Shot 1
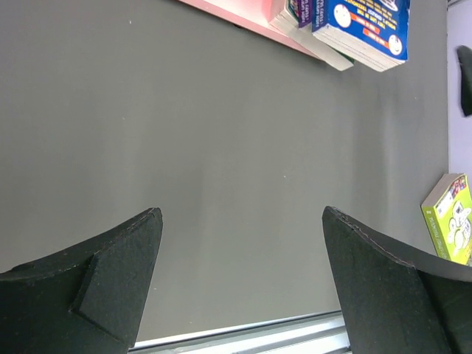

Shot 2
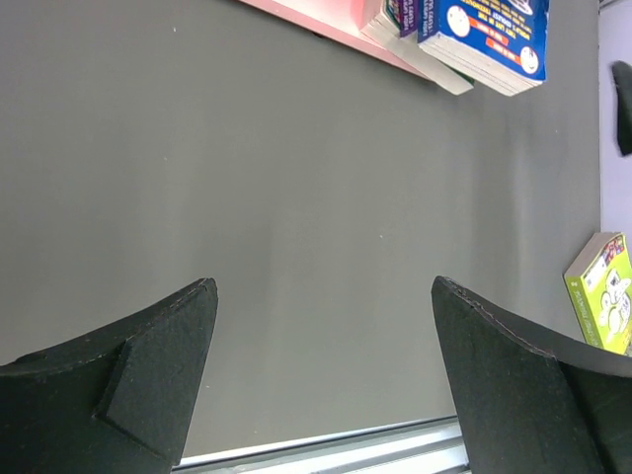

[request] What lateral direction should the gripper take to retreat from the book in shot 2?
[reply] left
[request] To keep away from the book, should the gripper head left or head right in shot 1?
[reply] left
